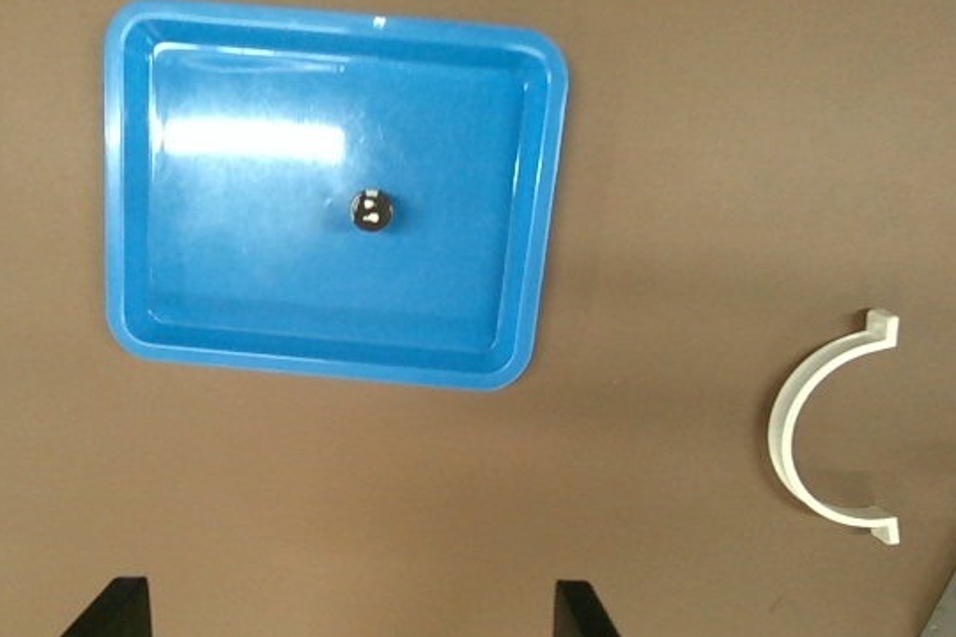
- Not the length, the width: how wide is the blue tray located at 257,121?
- I'd say 33.3 cm.
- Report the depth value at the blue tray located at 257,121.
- Maybe 52.1 cm.
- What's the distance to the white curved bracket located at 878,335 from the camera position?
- About 53.0 cm from the camera.
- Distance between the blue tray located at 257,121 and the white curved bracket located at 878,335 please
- 50.9 cm or so.
